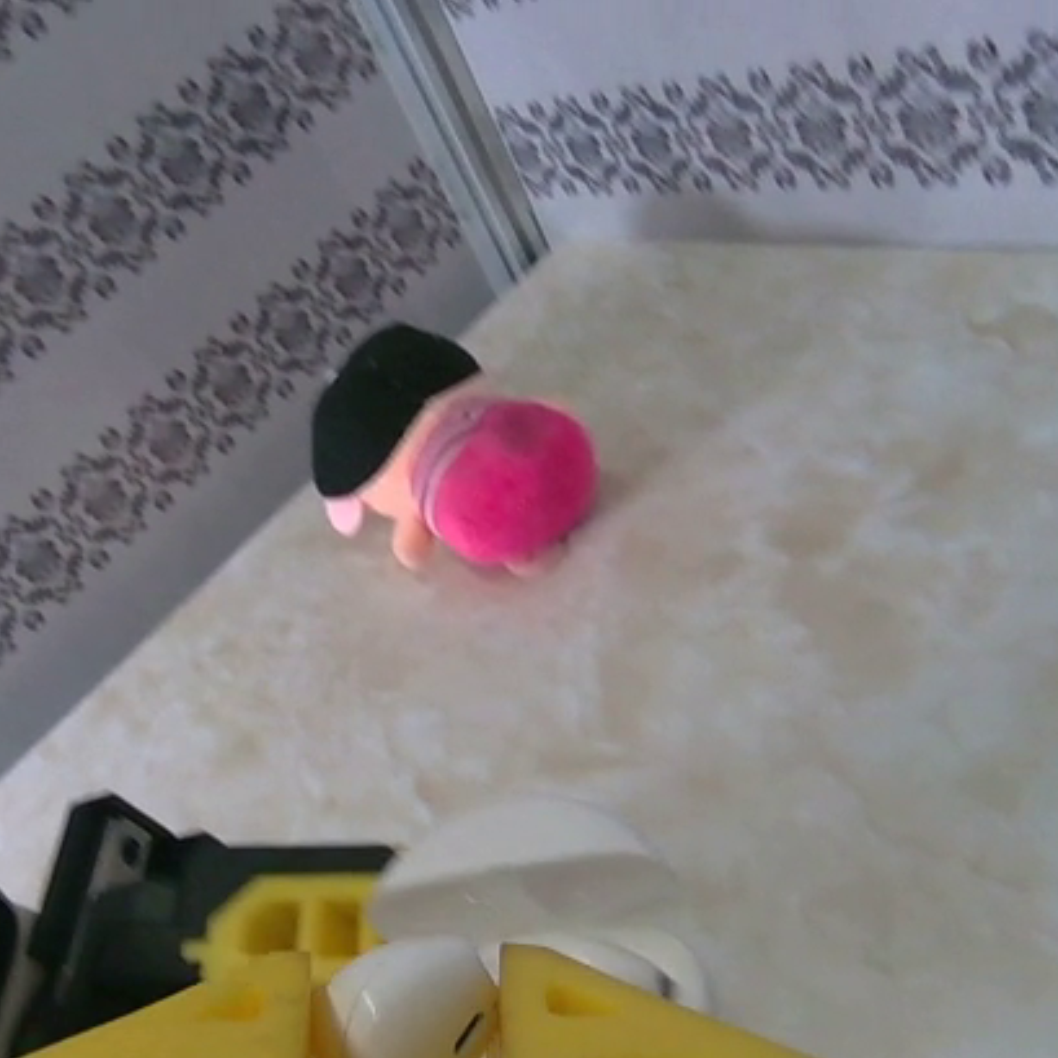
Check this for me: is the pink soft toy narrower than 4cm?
No
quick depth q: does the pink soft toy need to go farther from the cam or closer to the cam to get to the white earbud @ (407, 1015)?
Closer
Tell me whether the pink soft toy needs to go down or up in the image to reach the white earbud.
Down
